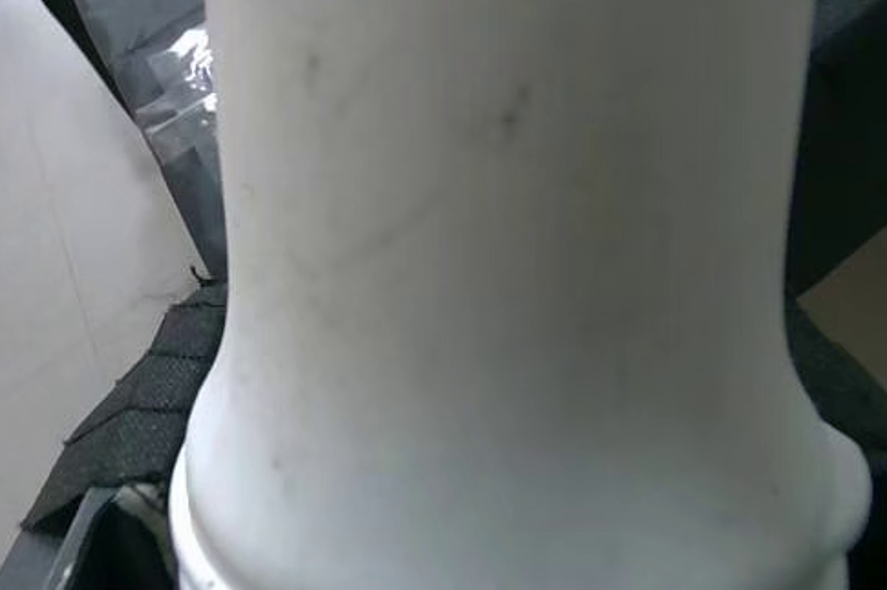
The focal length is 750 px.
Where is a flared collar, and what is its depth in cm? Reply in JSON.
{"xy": [520, 539], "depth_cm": 5.5}
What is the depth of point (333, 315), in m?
0.06
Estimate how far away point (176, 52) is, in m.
0.37
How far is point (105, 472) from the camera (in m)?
0.07
